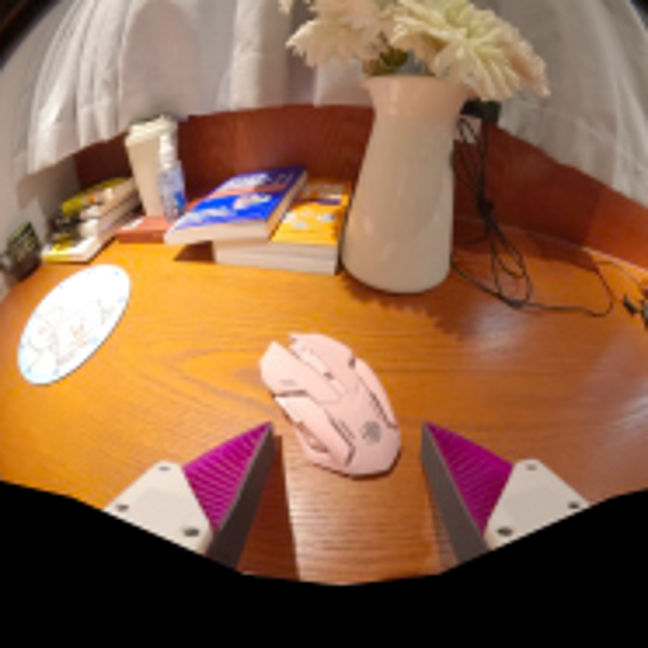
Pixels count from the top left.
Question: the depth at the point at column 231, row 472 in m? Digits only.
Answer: 0.108

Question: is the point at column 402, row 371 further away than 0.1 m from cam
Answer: Yes

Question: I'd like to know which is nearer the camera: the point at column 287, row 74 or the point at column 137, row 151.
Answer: point at column 287, row 74

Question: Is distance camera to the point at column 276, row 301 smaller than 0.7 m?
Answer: Yes

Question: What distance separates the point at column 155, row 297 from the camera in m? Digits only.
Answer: 0.315

